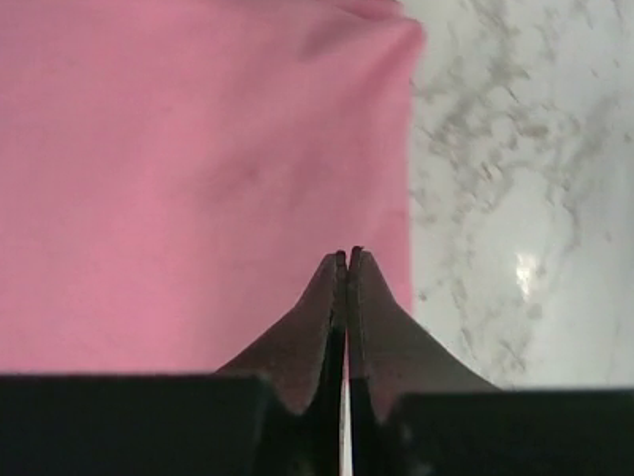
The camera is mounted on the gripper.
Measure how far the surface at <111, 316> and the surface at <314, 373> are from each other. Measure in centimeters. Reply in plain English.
The distance from the surface at <111, 316> to the surface at <314, 373> is 23.3 cm.
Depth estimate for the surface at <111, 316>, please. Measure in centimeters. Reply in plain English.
Along the camera's viewing axis, the surface at <111, 316> is 29.1 cm out.
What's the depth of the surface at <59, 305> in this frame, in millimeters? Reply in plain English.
The surface at <59, 305> lies at roughly 283 mm from the camera.
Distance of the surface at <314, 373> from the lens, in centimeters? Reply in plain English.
Along the camera's viewing axis, the surface at <314, 373> is 7.8 cm out.
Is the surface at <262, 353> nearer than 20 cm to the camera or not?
yes
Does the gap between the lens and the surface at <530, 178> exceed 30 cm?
yes
